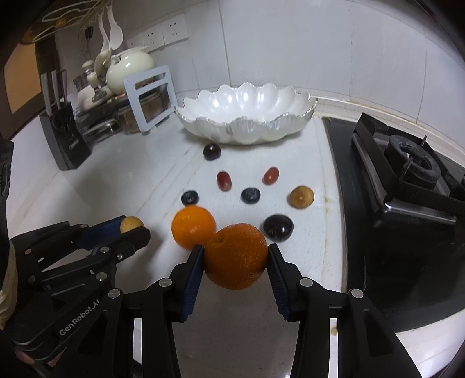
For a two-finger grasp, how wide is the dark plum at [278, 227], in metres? roughly 0.029 m
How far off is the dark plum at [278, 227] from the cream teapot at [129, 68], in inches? roughly 20.8 in
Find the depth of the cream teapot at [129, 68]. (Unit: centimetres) roughly 32.5 cm
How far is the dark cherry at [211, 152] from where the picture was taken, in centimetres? roughly 27.4 cm
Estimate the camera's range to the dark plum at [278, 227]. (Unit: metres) roughly 0.162 m
